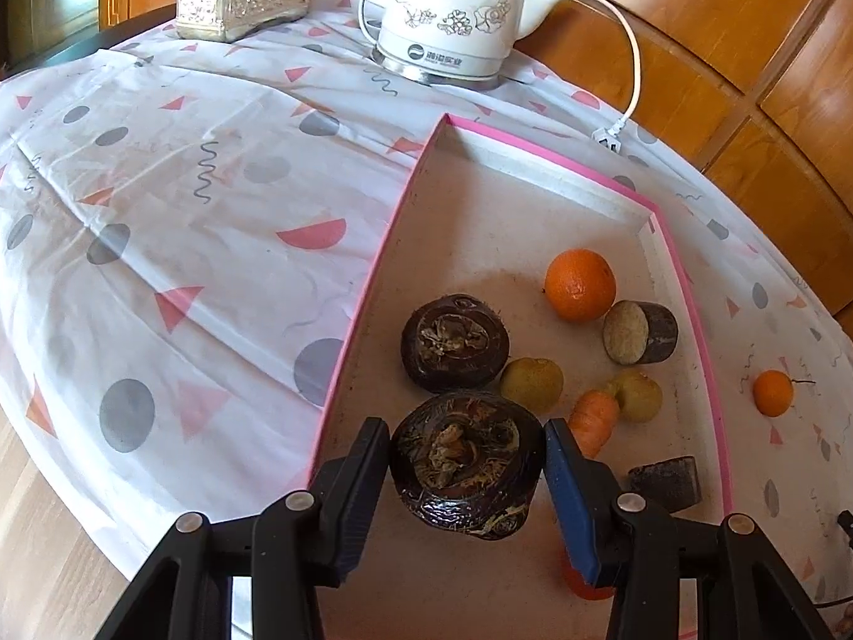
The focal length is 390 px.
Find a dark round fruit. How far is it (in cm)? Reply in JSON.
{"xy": [468, 452], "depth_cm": 10.3}
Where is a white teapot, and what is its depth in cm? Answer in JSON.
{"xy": [458, 7], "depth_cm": 27.5}
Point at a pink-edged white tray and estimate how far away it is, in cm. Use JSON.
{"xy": [489, 205], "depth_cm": 24.3}
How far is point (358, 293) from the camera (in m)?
0.18
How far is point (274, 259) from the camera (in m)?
0.17
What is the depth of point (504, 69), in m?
0.41
